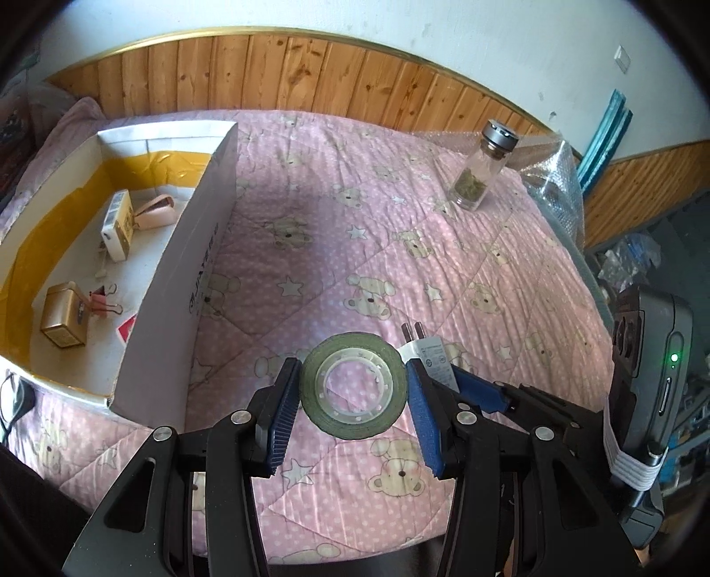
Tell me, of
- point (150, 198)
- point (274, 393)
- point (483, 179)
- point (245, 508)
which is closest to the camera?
point (245, 508)

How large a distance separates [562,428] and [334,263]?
0.919ft

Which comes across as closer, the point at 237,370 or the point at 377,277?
the point at 237,370

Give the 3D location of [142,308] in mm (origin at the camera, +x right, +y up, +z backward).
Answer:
(-108, -7, -112)

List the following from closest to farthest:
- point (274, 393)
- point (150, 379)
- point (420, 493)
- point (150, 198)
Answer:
1. point (274, 393)
2. point (150, 379)
3. point (420, 493)
4. point (150, 198)

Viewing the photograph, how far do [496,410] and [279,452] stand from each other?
141 millimetres

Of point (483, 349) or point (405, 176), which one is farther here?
point (405, 176)

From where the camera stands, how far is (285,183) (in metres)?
0.383

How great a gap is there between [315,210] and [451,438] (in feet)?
1.133

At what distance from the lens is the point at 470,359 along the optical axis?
29.0 centimetres

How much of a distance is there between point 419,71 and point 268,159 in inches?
17.67

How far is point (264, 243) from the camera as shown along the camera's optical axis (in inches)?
12.25

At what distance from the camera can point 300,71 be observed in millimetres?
475

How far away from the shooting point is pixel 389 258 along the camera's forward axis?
34.7 centimetres

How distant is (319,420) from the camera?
0.349 ft

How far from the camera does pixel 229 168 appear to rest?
0.845ft

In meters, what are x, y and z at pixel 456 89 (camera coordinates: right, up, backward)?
(0.277, 0.536, -0.530)

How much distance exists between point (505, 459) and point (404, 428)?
18.4 centimetres

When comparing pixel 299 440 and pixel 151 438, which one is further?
pixel 299 440

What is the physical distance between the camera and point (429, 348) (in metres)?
0.170

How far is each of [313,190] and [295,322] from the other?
0.728 feet

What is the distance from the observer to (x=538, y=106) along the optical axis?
53.8 cm

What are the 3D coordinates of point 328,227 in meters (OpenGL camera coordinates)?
(-0.030, 0.089, -0.354)
